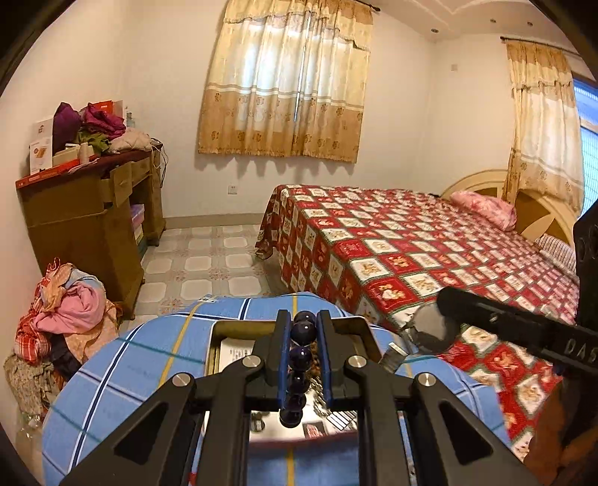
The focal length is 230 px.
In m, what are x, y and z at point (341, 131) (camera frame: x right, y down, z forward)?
(0.372, -1.193, 1.911)

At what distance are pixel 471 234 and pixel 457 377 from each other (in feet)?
3.334

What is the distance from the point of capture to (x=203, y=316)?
1.044 ft

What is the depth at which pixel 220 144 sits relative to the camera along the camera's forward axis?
1664mm

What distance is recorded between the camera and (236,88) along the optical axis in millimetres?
1454

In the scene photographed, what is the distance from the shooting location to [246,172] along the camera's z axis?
1928 mm

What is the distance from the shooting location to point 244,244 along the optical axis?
1.827 meters

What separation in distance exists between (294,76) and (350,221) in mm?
1628

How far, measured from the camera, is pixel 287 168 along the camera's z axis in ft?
6.659

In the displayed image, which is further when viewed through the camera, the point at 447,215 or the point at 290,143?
the point at 290,143

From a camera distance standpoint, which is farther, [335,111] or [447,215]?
[335,111]

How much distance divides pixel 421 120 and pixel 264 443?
299.5 centimetres

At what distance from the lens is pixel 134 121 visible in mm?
1290

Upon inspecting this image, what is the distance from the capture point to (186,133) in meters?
1.548

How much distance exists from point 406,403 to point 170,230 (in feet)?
7.282

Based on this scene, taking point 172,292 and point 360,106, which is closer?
point 172,292

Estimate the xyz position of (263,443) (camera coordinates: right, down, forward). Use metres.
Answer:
(-0.034, 0.165, 0.153)
